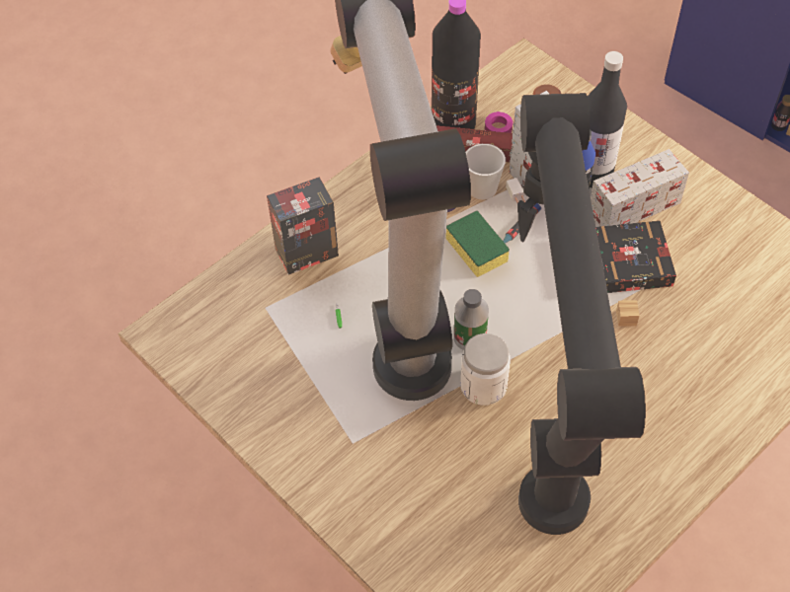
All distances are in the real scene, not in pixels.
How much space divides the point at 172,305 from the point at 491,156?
0.644 m

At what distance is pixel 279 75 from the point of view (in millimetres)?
3602

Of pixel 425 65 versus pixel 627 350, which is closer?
pixel 627 350

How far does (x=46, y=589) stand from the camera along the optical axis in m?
2.722

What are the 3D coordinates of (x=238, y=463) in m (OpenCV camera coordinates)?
(-0.370, 0.396, 2.890)

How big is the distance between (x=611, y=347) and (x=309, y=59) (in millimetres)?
2342

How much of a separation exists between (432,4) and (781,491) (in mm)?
1819

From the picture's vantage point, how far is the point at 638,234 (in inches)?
86.24

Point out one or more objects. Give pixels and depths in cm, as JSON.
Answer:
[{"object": "plug", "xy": [514, 189], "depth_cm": 226.8}, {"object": "jar", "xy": [485, 369], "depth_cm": 194.6}]

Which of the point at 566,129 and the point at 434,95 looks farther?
the point at 434,95

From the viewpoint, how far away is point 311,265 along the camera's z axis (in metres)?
2.202

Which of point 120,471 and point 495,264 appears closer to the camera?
point 495,264

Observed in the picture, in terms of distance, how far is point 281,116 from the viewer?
11.512 ft

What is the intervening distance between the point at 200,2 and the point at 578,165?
2364 millimetres

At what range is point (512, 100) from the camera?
7.957 ft

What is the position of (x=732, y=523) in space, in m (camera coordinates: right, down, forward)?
(0.768, 0.518, 2.783)

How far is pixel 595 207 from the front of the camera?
222.5cm

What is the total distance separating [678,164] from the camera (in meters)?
2.207
